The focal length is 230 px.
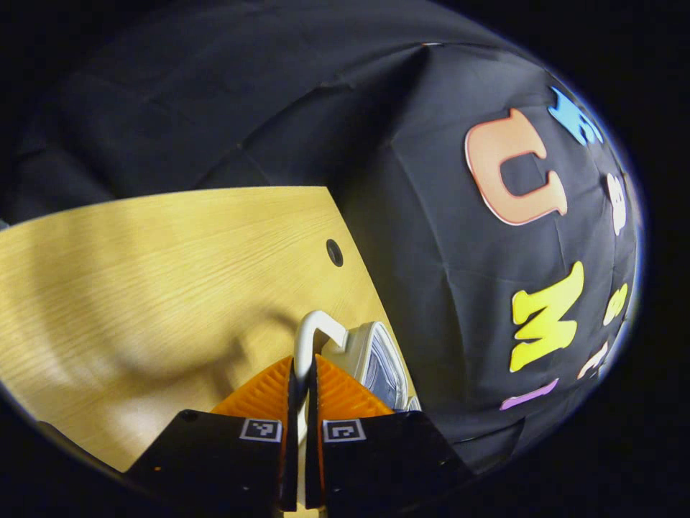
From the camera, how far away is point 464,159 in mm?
404

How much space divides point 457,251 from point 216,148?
2.041 feet

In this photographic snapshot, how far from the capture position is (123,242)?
0.299 feet

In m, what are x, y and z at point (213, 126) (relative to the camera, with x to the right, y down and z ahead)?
(-0.274, -0.338, 0.360)

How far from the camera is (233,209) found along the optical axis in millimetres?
198

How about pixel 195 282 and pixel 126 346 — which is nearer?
pixel 126 346

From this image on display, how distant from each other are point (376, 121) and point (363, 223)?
0.266 metres

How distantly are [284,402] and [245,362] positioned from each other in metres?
0.083

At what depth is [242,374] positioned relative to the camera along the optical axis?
0.138 m

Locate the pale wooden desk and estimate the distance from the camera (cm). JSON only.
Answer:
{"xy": [152, 273], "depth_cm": 10.6}

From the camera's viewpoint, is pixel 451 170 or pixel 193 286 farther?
pixel 451 170

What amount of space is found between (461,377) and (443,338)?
0.694 ft

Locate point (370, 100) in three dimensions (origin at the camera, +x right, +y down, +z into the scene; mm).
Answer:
(75, -396, 387)

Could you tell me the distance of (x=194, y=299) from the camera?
0.425 feet

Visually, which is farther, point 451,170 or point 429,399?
point 429,399

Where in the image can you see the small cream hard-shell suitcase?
[370,357]

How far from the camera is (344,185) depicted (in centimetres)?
48.1

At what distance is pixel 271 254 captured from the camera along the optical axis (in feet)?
0.753

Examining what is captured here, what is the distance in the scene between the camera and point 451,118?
37.1 cm
